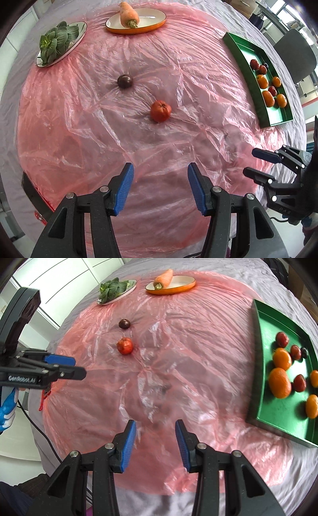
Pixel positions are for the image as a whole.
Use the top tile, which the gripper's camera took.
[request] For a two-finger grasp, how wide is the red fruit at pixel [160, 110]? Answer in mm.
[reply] I'd estimate 33 millimetres.
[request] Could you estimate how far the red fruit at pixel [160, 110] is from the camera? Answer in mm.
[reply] Somewhere near 175 millimetres.
